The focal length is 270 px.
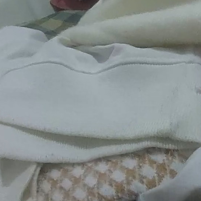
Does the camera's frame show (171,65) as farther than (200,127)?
Yes

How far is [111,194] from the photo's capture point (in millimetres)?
148

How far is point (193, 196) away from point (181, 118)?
0.050 m

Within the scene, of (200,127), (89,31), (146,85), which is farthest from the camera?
(89,31)

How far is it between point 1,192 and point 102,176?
79 mm

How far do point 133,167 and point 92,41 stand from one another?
10.9 cm

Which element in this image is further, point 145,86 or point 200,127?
point 145,86

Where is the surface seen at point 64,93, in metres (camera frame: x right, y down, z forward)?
(-0.026, -0.005, 0.197)

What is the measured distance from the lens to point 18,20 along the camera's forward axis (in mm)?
690

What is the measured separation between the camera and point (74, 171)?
0.168m

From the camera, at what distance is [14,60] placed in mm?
418

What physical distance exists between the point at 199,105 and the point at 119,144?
0.174ft

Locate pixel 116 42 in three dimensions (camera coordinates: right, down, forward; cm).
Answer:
(1.1, -4.4, 20.4)

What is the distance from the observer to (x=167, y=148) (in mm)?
150

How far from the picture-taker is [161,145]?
15.0 centimetres

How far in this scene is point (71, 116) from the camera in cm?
18.3

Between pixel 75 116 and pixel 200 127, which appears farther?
pixel 75 116

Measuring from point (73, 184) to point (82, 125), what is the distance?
3.8 centimetres

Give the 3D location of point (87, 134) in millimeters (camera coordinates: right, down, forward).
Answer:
(-8, 21, 170)

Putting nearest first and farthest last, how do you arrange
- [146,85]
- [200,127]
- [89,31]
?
1. [200,127]
2. [146,85]
3. [89,31]

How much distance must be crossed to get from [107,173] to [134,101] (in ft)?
0.157

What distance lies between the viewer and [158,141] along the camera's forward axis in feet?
0.497

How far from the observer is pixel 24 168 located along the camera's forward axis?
0.179 meters
